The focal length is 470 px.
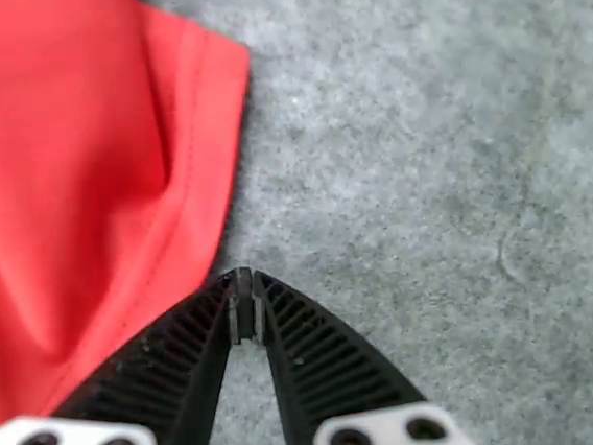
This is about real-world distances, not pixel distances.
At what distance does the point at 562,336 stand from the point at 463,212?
49mm

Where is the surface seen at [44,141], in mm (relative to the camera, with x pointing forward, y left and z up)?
(88, 48, 15)

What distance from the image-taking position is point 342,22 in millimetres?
121

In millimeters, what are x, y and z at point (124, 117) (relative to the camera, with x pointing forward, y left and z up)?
(99, 37, 22)

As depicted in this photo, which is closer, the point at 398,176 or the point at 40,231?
the point at 40,231

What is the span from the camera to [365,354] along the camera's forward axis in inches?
3.68

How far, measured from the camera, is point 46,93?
3.43 inches

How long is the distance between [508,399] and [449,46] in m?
0.106

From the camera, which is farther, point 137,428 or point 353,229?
point 353,229

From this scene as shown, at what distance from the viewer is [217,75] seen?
0.361 feet

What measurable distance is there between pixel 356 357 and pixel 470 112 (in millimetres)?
79

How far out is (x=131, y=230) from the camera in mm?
111

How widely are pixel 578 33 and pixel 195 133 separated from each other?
11.0cm

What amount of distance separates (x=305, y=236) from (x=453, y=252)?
0.144 feet

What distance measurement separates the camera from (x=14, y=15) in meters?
0.082

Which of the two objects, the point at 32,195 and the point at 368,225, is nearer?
the point at 32,195

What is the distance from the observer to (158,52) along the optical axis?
10.7 centimetres

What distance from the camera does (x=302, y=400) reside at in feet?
0.276

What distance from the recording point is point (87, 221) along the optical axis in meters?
0.099

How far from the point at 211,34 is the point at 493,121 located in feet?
0.266

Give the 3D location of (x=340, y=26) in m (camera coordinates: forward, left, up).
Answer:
(0.121, -0.011, 0.050)
